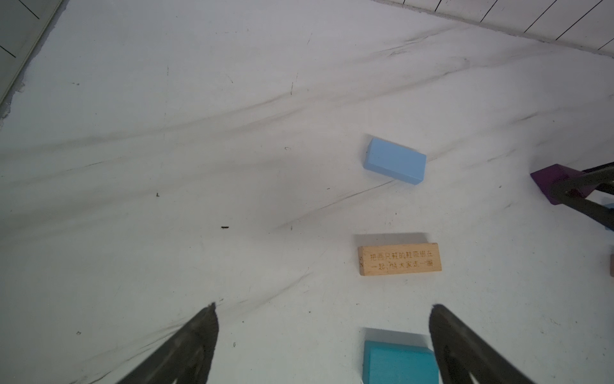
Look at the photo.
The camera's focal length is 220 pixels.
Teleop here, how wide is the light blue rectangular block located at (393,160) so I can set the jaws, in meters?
0.032
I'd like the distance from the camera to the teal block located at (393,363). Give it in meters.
0.175
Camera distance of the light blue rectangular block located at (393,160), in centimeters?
22.0
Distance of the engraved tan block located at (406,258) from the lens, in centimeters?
19.6
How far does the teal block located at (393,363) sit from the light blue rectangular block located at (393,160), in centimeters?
16.7
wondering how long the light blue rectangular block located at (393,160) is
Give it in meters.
0.062
